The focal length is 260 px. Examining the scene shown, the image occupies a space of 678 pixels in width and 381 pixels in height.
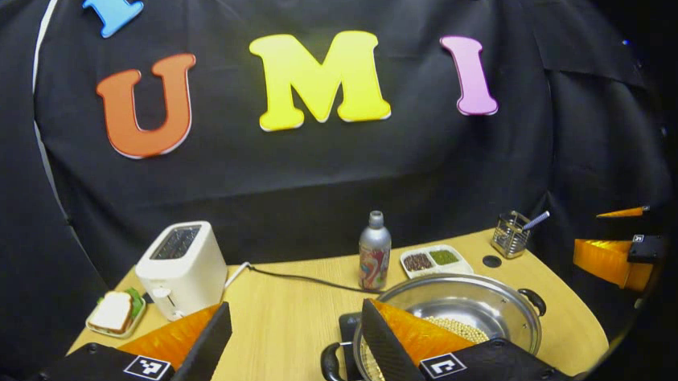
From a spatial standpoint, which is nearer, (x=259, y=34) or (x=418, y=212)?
(x=259, y=34)

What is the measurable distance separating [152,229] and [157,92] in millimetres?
431

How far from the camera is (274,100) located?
0.557 m

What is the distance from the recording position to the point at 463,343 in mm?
81

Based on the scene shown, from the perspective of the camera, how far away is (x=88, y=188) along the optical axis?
19.23 inches

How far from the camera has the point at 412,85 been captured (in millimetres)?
616

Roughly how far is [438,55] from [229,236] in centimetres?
82.6

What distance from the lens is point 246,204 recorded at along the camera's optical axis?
62.1cm

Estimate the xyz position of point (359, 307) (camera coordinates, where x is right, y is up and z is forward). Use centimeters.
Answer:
(4.5, -25.0, 44.2)

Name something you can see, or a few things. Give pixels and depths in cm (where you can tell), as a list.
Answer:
- white toaster (182, 268): 34.7 cm
- wire utensil holder (511, 234)
- steel pot (480, 306): 32.0 cm
- sandwich (113, 313): 31.1 cm
- bottle (374, 251): 44.8 cm

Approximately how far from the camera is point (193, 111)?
1.697 feet

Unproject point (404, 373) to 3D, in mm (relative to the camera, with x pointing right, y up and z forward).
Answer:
(27, -75, 69)

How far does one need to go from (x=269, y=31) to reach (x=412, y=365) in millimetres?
687

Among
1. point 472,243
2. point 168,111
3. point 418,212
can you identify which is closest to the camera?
point 168,111

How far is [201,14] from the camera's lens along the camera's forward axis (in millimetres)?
432

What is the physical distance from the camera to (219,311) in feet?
0.363

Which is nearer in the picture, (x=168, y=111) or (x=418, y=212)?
(x=168, y=111)

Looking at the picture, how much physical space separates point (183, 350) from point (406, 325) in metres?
0.100
